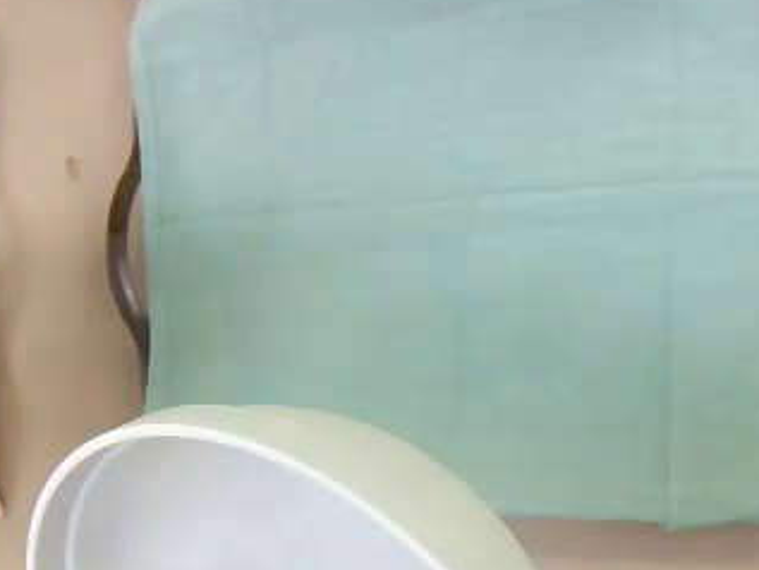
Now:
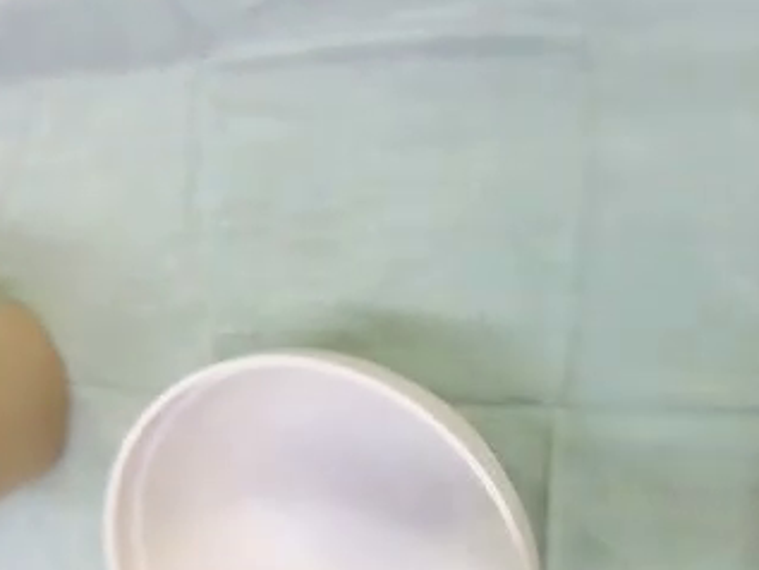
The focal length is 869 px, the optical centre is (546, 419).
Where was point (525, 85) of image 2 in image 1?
[639, 21]
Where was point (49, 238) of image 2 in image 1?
[353, 119]
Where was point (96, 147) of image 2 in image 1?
[389, 66]
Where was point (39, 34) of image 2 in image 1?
[351, 2]
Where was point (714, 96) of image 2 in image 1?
[732, 20]
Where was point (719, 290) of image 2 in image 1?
[745, 114]
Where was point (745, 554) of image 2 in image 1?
out of view
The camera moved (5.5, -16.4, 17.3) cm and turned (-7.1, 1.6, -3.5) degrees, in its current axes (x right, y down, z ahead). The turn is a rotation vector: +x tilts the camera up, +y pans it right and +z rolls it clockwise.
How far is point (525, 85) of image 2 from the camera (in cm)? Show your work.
In image 1: (639, 21)
Lens distortion: too large to triangulate
Depth: about 20.8 cm
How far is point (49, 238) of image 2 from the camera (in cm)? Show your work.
In image 1: (353, 119)
Lens distortion: too large to triangulate
Depth: about 24.3 cm
